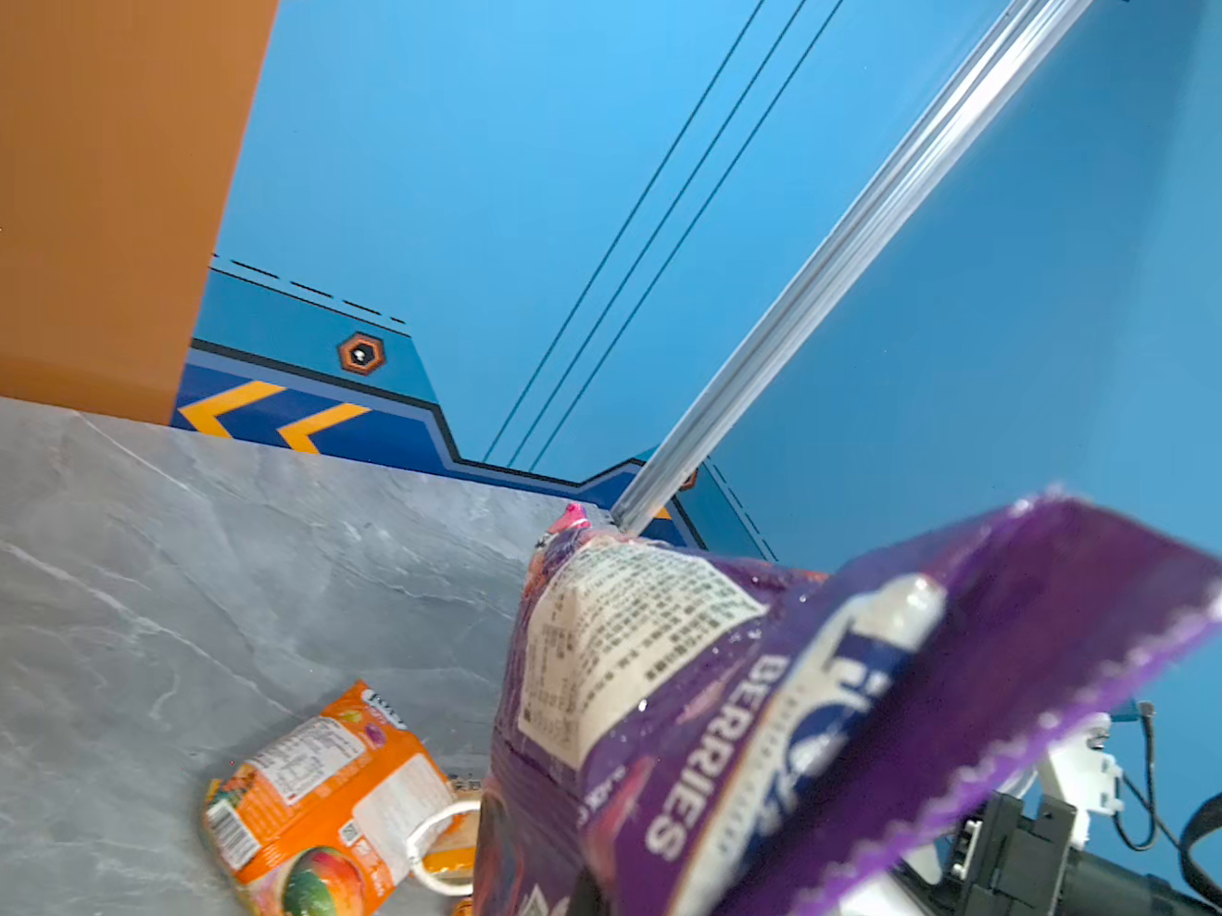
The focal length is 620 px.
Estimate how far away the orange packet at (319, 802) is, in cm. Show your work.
True size ≈ 11.9 cm
Opposite edges: (277, 740), (385, 898)
Size in the image = sqrt((385 - 277)^2 + (898 - 740)^2) = 191 px
Distance = focal length * true size / size in the image = 620 * 11.9 / 191 = 38.6 cm
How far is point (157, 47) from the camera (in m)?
0.40
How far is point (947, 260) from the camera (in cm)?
68.1
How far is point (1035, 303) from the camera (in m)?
0.62
